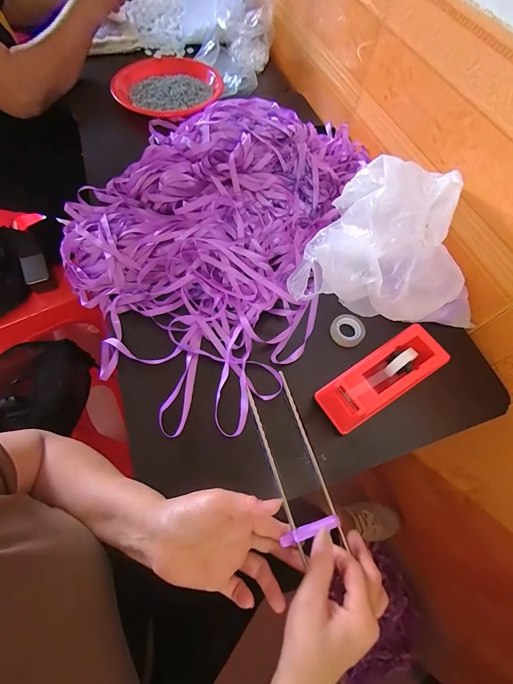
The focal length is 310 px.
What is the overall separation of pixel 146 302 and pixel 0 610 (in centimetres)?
33.9

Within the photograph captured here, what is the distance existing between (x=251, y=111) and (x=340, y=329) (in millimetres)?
388

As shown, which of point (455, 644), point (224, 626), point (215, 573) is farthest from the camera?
point (455, 644)

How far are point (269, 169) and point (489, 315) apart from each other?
402 millimetres

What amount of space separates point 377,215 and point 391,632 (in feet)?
3.399

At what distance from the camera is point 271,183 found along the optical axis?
0.481 meters

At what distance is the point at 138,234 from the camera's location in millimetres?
453

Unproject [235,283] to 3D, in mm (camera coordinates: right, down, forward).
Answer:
(-30, -84, 439)

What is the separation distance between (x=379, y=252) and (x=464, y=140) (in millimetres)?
239

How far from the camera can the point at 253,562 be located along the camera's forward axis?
31.7 centimetres

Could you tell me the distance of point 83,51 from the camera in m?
0.783

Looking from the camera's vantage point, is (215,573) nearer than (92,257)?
Yes

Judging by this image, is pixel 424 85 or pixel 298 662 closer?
pixel 298 662

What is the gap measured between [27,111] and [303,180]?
2.194ft

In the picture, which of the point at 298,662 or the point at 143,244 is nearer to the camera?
the point at 298,662

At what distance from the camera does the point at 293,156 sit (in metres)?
0.507

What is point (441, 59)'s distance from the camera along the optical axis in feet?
1.344

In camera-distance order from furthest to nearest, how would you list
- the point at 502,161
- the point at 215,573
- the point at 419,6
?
the point at 419,6, the point at 502,161, the point at 215,573

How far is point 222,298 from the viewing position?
1.398 ft

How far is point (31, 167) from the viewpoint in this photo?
919 mm

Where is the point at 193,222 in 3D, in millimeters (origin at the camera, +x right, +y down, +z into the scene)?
(-93, -176, 450)

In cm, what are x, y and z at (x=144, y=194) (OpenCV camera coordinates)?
(-17.9, -23.6, 48.8)

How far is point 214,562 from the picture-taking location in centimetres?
29.5
